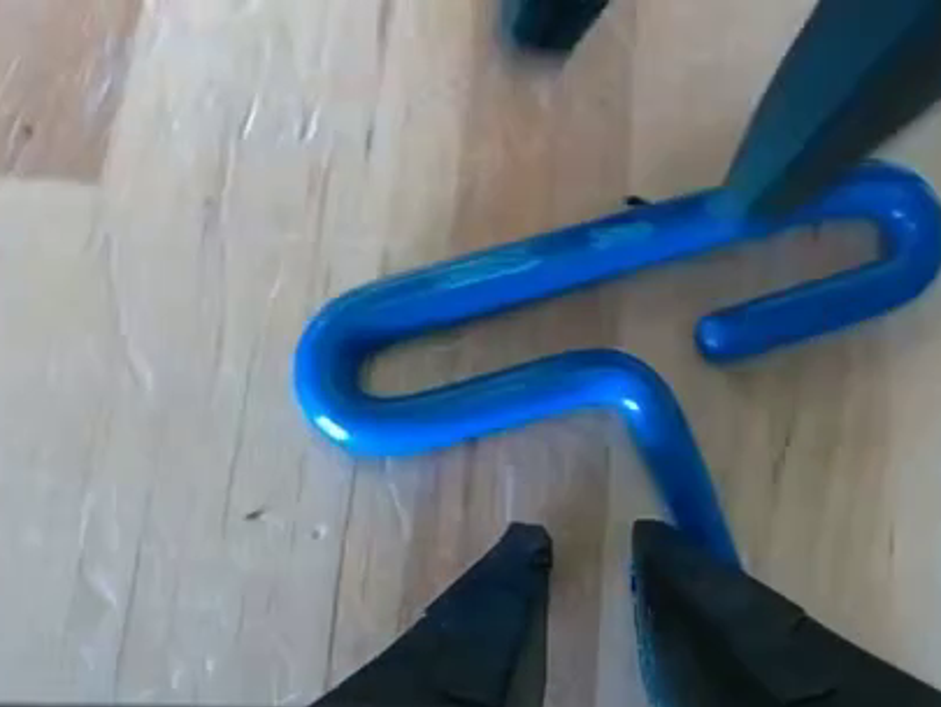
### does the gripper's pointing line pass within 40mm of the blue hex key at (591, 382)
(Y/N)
Y

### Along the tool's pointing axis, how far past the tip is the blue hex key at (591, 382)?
Approx. 12mm.

